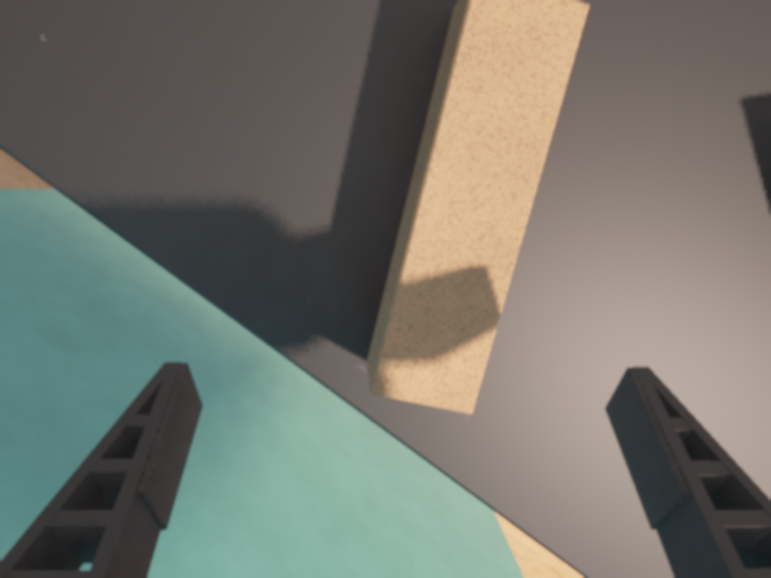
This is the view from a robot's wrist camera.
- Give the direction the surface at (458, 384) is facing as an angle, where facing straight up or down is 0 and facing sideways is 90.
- about 0°
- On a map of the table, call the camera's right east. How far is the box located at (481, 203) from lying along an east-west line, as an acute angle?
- about 76°
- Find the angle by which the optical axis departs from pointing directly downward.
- about 12°
